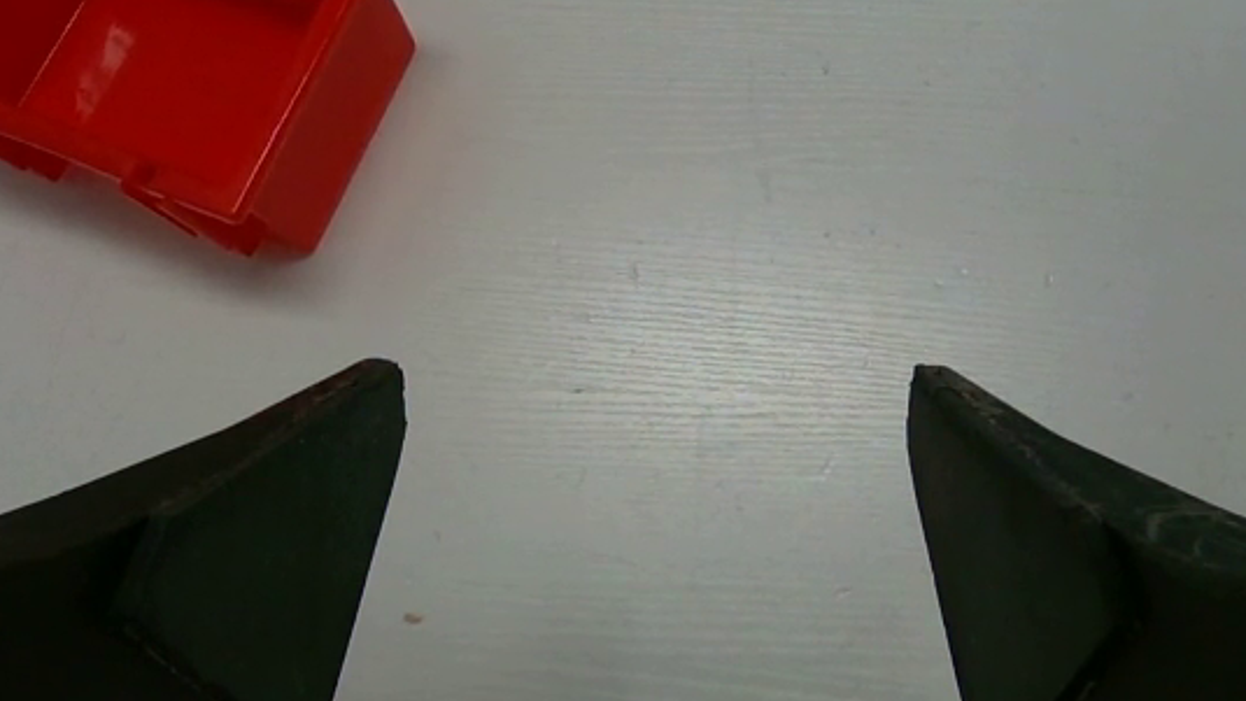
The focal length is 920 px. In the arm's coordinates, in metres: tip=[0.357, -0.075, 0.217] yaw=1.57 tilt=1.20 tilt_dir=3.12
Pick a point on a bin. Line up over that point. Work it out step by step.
Bin: at (178, 29)
Where the gripper would land: (644, 495)
Error right in the picture ≈ -0.203 m
Error up in the picture ≈ 0.193 m
Picture right, in the arm's axes = (cos(yaw), sin(yaw)) = (cos(1.57), sin(1.57)) = (0.001, 1.000)
Picture up, in the arm's axes = (-sin(yaw), cos(yaw)) = (-1.000, 0.001)
Move = error right × picture right + error up × picture up = -0.203 × (0.001, 1.000) + 0.193 × (-1.000, 0.001) = (-0.193, -0.203) m
Goal = tip + move = (0.357, -0.075) + (-0.193, -0.203) = (0.164, -0.278) m
Length of the move = √((-0.193)² + (-0.203)²) = 0.280 m
Already lined up (within 0.02 m)? 0.280 ≥ 0.02, so no
